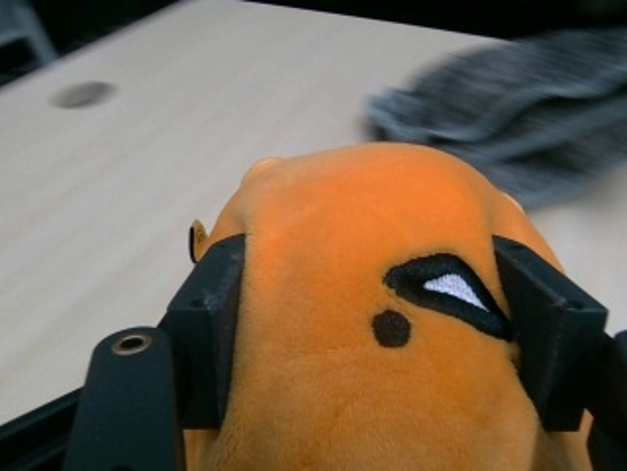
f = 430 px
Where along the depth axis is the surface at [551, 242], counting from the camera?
Around 22.6 cm.
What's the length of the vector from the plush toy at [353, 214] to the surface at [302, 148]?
Best guess: 22.6 cm.
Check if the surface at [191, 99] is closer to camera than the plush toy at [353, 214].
No.
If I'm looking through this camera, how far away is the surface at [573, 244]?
It's roughly 22.4 cm from the lens.
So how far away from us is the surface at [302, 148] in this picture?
Maybe 30.4 cm.
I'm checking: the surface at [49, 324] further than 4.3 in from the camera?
Yes.
